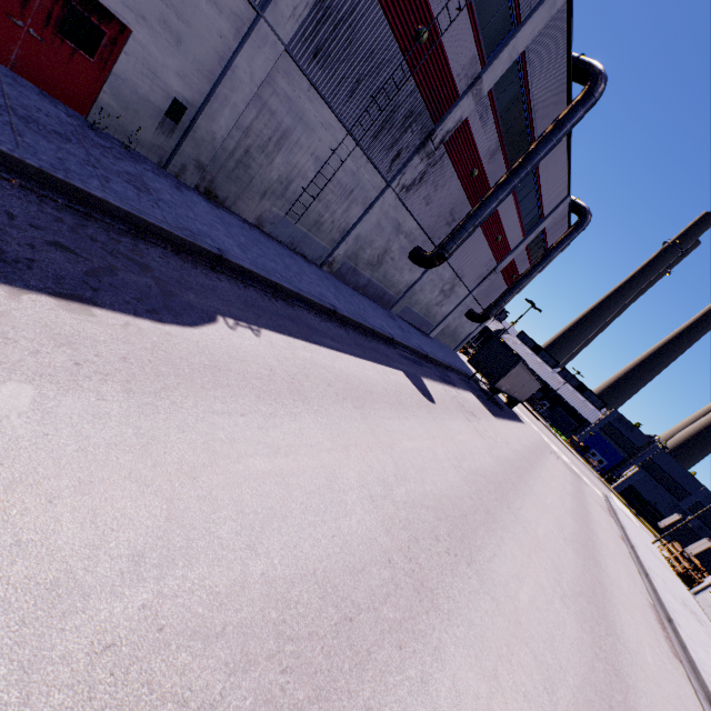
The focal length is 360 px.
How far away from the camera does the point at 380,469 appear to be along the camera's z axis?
269 inches

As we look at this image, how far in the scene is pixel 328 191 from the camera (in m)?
14.8

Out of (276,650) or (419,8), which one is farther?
(419,8)

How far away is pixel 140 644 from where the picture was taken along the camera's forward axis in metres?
2.45

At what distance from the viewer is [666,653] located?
11117 millimetres

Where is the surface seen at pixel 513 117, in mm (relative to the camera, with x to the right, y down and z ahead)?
(8023, -12076, 18016)

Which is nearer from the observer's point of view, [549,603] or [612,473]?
[549,603]

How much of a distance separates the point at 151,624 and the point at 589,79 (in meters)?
25.2

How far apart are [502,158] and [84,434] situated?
22.8 meters

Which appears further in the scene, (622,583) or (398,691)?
(622,583)

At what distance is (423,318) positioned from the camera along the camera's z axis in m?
28.5

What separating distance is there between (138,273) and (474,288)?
90.7 ft

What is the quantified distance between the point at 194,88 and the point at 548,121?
61.7 feet

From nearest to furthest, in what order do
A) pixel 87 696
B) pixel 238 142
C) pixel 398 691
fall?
pixel 87 696 → pixel 398 691 → pixel 238 142

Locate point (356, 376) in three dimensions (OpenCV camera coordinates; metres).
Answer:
(0.02, 0.57, 9.92)

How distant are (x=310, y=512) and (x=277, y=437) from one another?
1220 mm

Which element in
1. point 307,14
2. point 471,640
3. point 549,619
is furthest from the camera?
point 307,14

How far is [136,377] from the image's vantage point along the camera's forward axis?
4.22 metres

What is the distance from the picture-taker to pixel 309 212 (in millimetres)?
15008

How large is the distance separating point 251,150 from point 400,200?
774cm

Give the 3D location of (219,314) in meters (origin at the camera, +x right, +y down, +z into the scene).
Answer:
(-2.63, -0.79, 6.88)

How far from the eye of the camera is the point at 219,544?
3395mm

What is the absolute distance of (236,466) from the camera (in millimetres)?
4289
